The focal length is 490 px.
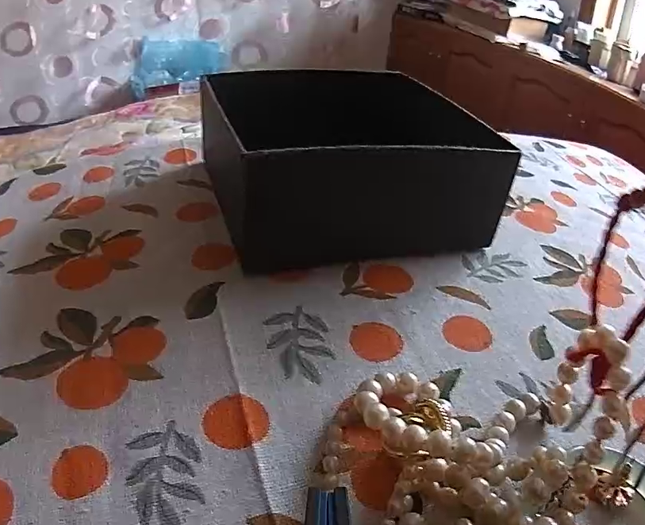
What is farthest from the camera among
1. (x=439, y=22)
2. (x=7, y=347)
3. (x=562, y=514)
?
(x=439, y=22)

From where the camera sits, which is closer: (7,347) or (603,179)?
(7,347)

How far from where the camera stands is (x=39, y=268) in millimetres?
205

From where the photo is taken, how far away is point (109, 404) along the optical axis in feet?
0.481

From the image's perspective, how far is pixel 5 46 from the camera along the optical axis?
1.505 metres

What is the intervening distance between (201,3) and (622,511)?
7.039 feet

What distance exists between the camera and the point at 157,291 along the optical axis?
19.5 cm

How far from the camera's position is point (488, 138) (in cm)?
23.2

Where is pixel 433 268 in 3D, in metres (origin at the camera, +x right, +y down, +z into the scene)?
(0.051, 0.002, 0.224)

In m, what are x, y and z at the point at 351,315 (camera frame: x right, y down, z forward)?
(0.011, 0.021, 0.192)

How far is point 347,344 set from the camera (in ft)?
0.586

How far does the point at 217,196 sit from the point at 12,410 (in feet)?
0.492

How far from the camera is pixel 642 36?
5.127 ft

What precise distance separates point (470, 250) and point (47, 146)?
119.7 cm

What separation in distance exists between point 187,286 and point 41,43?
1962 mm

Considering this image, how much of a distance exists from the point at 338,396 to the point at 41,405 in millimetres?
104

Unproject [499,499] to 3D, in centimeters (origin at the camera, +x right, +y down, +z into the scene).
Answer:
(4.7, 6.0, 11.0)

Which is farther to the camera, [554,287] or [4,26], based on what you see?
[4,26]

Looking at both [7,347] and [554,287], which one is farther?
[554,287]

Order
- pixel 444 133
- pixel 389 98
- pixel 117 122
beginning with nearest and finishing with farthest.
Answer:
pixel 444 133
pixel 389 98
pixel 117 122

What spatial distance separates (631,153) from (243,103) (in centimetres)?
134.3

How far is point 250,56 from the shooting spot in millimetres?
1991

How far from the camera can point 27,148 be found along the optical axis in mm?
1091
